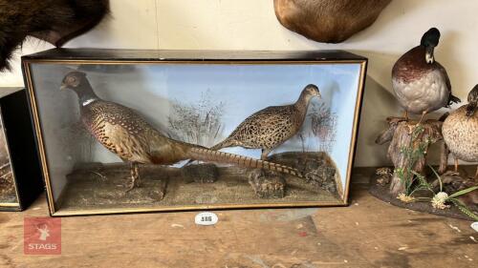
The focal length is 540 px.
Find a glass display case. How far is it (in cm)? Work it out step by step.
Location: (194, 127)
Endpoints: (36, 130), (355, 127)
Size in pixels = sqrt((355 - 36)^2 + (130 - 127)^2) = 319 px
True size ≈ 90.2 cm
Distance from the camera = focal length * true size / size in pixels = 540 * 90.2 / 319 = 152.7 cm
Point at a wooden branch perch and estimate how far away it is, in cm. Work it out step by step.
Location: (405, 141)
Endpoints: (390, 192), (426, 120)
Size in pixels = sqrt((426 - 390)^2 + (192 - 120)^2) = 80 px
True size ≈ 23.0 cm
Distance from the camera = focal length * true size / size in pixels = 540 * 23.0 / 80 = 155.2 cm
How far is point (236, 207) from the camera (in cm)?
151.1
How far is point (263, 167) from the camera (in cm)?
158.6
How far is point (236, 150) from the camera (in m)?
1.583
